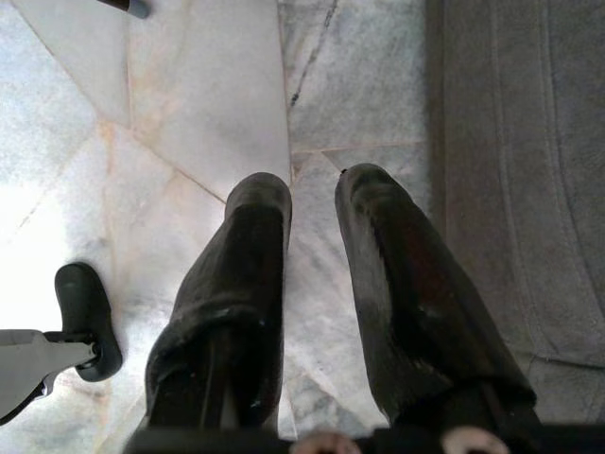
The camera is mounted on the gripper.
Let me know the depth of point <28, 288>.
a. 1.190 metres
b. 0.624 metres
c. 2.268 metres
b
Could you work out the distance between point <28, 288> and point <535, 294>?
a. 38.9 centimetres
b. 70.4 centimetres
b
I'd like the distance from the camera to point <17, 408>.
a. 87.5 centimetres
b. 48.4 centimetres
b
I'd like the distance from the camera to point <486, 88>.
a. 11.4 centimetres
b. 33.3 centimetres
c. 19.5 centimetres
b
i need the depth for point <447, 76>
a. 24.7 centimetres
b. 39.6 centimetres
b
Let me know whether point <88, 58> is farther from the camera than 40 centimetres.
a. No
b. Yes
b
